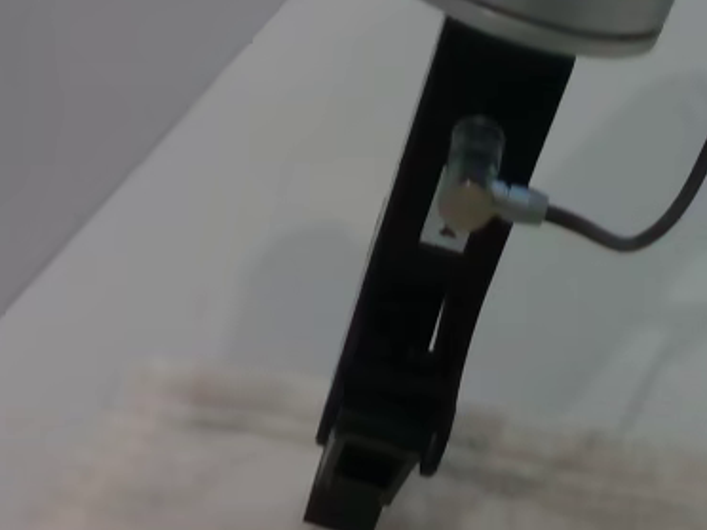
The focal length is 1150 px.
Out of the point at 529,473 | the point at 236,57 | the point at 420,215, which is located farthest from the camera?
the point at 236,57

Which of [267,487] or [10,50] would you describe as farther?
[10,50]

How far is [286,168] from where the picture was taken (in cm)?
43.7

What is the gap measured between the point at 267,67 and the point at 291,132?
6.0 centimetres

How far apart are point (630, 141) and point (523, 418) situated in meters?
0.12

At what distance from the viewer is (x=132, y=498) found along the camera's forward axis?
0.33 m

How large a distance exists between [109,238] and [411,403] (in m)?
0.24

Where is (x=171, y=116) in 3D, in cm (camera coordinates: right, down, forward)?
(-7.5, -6.2, 48.9)

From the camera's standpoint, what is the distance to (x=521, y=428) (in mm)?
301

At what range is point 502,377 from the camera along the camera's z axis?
318 mm

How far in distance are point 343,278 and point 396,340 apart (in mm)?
151

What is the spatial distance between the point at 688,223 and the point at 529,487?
0.332 ft

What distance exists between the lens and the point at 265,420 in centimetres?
33.6

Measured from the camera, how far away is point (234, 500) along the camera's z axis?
0.32 m

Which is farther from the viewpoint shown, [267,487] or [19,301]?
[19,301]

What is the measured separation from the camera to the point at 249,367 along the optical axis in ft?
1.18

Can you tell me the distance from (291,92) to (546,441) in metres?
0.23

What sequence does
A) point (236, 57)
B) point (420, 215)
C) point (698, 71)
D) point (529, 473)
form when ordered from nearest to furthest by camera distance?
point (420, 215)
point (529, 473)
point (698, 71)
point (236, 57)

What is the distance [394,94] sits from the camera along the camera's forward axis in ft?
1.48

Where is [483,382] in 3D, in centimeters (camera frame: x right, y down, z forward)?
(3.6, 3.3, 31.9)

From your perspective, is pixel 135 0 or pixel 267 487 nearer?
pixel 267 487

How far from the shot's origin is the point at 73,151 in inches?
17.53

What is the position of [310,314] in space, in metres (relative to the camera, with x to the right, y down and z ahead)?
(-0.013, 0.016, 0.367)
